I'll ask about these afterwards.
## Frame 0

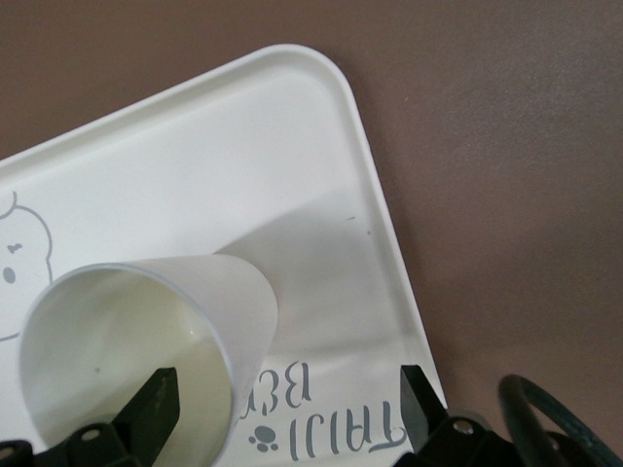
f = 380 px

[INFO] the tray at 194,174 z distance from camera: 193 millimetres
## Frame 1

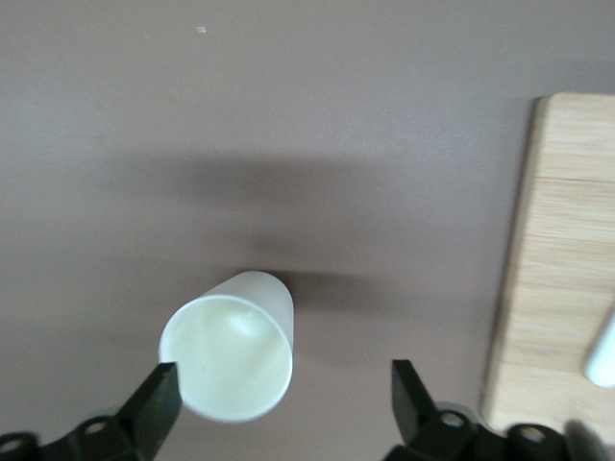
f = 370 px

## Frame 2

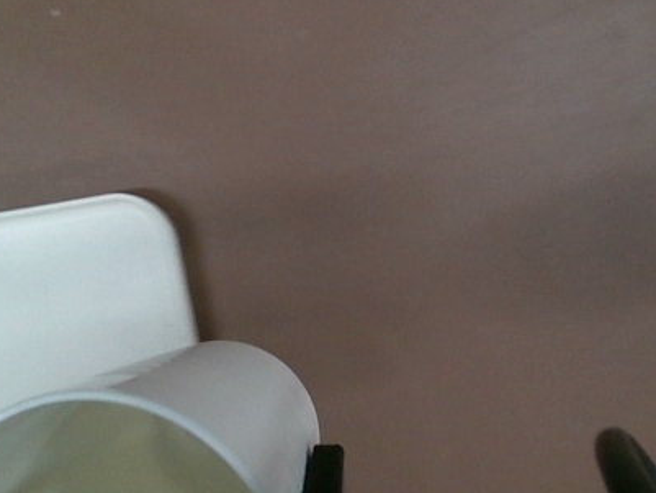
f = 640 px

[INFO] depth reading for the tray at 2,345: 403 millimetres
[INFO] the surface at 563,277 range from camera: 360 millimetres
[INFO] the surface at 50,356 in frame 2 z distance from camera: 400 millimetres
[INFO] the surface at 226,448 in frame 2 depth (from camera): 123 millimetres
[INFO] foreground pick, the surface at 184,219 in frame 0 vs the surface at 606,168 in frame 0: the surface at 606,168 in frame 0
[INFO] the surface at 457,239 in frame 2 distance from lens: 364 millimetres
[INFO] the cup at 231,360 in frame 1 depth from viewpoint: 259 millimetres
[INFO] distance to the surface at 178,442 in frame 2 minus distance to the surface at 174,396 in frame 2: 80 millimetres
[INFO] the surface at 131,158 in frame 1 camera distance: 271 millimetres
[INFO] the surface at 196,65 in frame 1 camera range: 255 millimetres
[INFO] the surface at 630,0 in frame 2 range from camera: 335 millimetres
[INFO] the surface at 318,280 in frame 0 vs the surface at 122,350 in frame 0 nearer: the surface at 122,350 in frame 0
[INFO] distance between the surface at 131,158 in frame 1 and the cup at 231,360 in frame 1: 163 millimetres
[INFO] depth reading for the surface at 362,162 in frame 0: 173 millimetres
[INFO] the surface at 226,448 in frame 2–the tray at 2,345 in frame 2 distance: 337 millimetres
